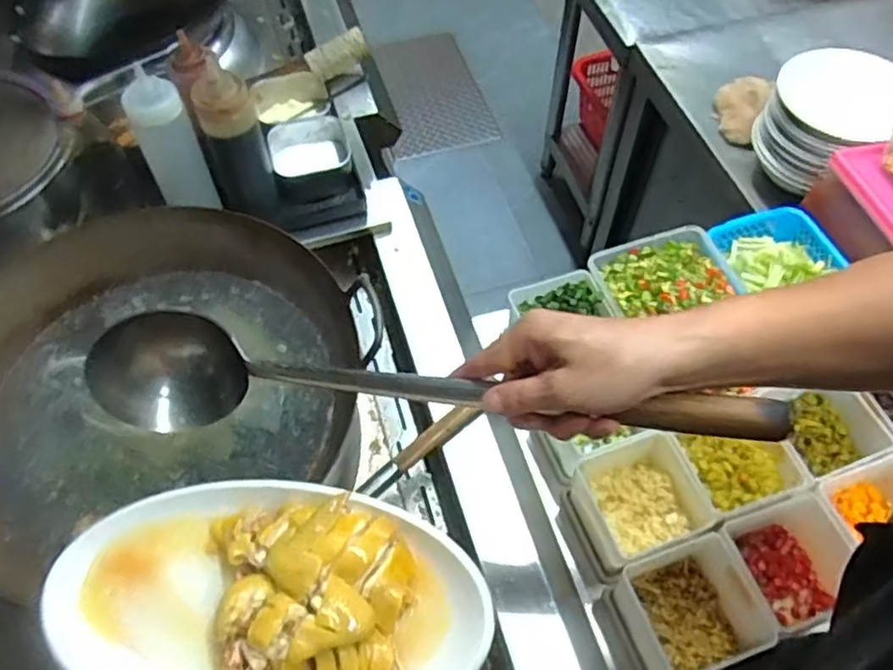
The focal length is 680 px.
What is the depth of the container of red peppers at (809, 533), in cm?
73.1
